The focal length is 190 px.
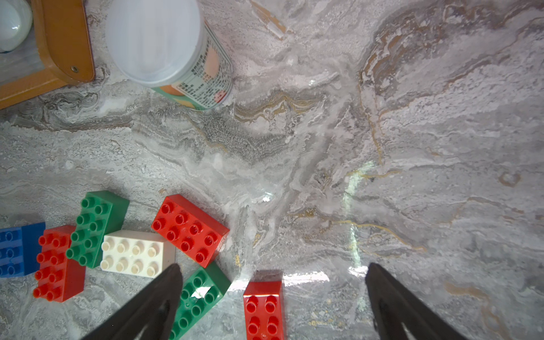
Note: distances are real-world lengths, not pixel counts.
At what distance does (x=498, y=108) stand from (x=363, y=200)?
0.128 m

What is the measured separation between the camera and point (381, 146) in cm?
16.8

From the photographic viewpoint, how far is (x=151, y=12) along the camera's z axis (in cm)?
12.3

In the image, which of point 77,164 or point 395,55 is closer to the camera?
point 395,55

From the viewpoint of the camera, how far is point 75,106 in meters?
0.216

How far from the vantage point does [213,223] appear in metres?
0.179

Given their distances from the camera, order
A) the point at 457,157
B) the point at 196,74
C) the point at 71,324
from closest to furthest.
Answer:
1. the point at 196,74
2. the point at 457,157
3. the point at 71,324

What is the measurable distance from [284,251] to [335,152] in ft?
0.320

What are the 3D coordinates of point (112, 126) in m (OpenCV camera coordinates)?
(-0.175, -0.041, 0.208)

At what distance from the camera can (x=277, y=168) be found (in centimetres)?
18.1

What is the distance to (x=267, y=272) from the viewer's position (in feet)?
0.589

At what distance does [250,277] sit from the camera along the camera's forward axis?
18.2cm

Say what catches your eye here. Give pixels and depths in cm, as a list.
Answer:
- red brick (263, 309): 16.1 cm

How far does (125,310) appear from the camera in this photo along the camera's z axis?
0.066 metres

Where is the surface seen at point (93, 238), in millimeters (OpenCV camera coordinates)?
(-172, 64, 183)

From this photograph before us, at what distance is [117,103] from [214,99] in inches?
4.73

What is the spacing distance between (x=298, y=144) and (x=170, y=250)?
156mm

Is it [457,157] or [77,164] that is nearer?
[457,157]
